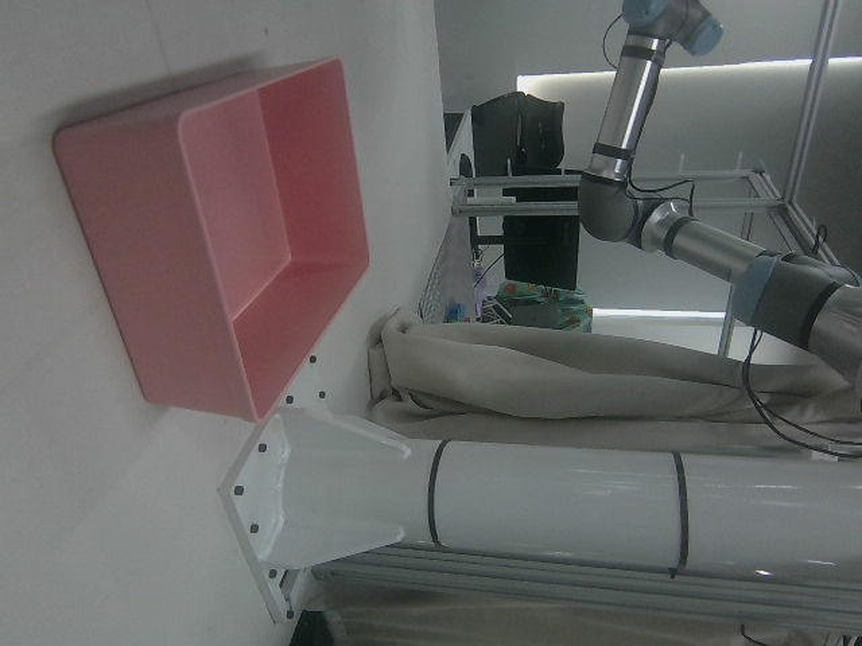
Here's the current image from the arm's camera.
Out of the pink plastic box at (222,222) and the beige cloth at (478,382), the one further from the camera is the beige cloth.
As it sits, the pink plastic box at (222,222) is 10 centimeters tall.
